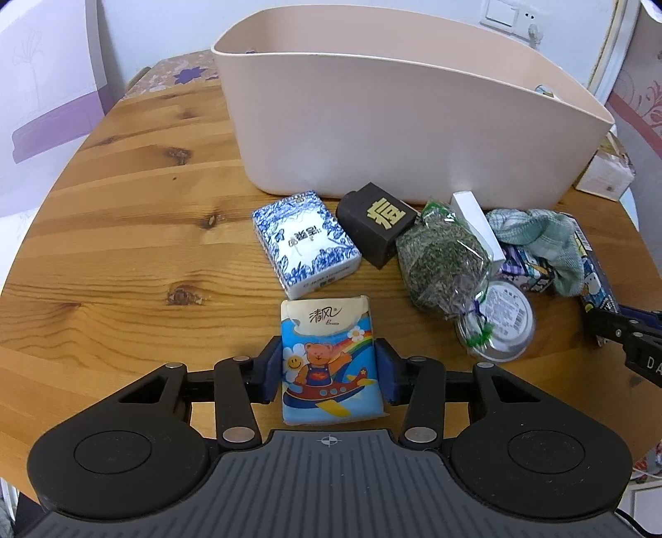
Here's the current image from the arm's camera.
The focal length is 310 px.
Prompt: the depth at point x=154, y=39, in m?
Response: 0.423 meters

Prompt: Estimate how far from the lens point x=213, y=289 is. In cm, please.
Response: 18.7 centimeters

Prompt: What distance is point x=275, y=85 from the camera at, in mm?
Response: 138 millimeters

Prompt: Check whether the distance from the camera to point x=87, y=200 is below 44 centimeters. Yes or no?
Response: yes

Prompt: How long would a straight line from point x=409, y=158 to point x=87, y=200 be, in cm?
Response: 30.0 centimeters

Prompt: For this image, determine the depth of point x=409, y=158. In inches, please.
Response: 7.0 inches

